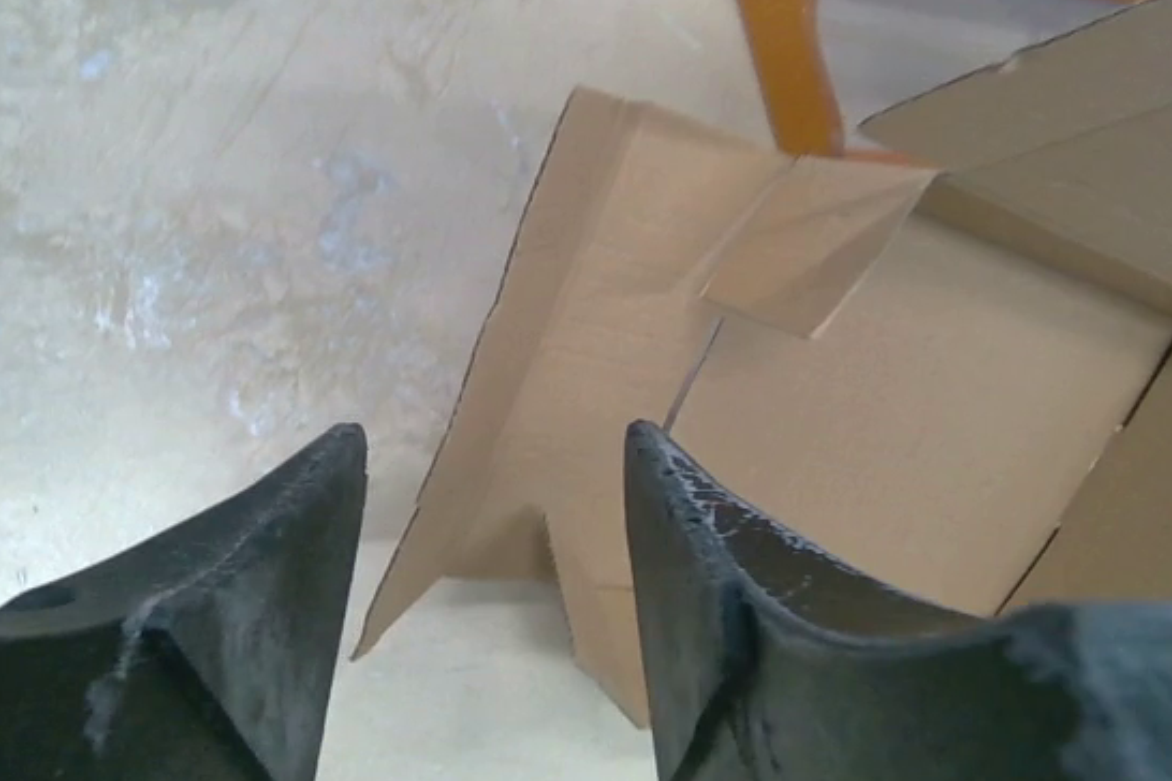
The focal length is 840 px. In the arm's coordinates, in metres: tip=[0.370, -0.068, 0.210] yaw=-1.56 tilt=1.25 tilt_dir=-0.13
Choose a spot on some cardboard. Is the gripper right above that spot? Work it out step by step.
Cardboard: pixel (928, 436)
Going straight down, the gripper lands at: (312, 550)
Gap right in the picture ≈ 0.249 m
Gap up in the picture ≈ 0.051 m
Picture right, in the arm's axes = (cos(yaw), sin(yaw)) = (cos(-1.56), sin(-1.56)) = (0.011, -1.000)
Picture up, in the arm's axes = (-sin(yaw), cos(yaw)) = (1.000, 0.011)
Move = gap right × picture right + gap up × picture up = 0.249 × (0.011, -1.000) + 0.051 × (1.000, 0.011) = (0.054, -0.248) m
Target = tip + move = (0.370, -0.068) + (0.054, -0.248) = (0.424, -0.316) m
Distance to move = √(0.054² + (-0.248)²) = 0.254 m
Lined up (within 0.02 m)? 0.254 ≥ 0.02, so no
